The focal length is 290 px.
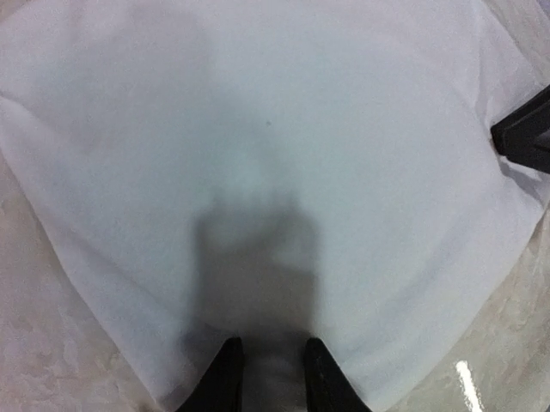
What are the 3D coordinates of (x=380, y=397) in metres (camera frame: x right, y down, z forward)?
(0.052, 0.095, 0.113)

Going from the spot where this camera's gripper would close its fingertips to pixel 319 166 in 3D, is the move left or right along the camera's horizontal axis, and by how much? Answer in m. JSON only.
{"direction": "right", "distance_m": 0.018}

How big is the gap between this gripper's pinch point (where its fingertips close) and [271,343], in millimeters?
13

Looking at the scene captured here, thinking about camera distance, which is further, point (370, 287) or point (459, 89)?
point (459, 89)

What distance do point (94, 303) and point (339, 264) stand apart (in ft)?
0.330

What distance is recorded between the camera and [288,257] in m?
0.111

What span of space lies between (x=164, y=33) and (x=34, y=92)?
70mm

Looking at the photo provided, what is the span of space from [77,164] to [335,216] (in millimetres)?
109

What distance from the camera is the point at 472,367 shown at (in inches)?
5.02

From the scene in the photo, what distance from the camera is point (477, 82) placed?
0.459 ft

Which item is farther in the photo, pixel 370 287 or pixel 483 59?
pixel 483 59

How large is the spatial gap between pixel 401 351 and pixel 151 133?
14.7 cm

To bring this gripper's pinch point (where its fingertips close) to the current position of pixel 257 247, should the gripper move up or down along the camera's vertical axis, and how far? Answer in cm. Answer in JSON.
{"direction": "up", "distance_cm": 3.5}

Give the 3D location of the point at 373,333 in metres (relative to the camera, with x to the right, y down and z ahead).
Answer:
(0.044, 0.057, 0.113)

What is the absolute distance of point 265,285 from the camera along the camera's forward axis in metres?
0.108

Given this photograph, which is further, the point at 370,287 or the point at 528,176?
the point at 528,176

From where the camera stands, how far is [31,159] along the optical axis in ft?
0.319

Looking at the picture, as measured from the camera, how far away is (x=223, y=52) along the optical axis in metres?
0.113

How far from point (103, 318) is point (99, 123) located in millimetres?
81

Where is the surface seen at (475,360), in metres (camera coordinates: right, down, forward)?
(0.122, 0.096, 0.129)

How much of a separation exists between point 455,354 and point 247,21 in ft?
0.668

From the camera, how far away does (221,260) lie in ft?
0.352

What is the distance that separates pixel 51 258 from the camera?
3.82 inches

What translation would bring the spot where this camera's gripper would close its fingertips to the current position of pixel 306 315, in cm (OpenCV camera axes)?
(1.3, -0.8, 1.6)

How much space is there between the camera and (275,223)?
11.2cm
